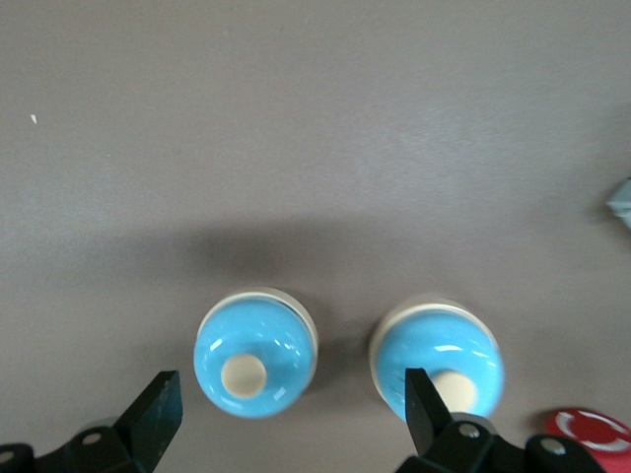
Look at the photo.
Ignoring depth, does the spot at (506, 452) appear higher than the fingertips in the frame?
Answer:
No.
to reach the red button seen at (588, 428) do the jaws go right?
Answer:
Yes.
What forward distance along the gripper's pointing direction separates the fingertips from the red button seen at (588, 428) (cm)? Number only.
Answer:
1.7
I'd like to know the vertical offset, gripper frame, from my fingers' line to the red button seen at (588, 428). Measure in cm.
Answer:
down by 3.6
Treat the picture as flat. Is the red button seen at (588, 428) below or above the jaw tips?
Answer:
Below.
